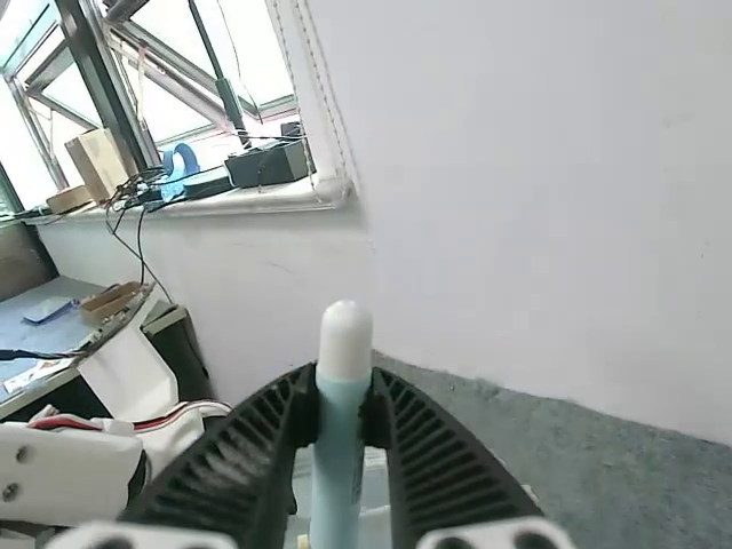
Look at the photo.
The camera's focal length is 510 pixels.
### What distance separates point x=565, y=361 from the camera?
about 55.6 cm

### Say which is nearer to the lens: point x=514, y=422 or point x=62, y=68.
point x=514, y=422

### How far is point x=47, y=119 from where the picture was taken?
about 209.1 cm

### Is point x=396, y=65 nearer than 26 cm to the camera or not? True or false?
false

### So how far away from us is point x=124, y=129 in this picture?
about 142.0 cm

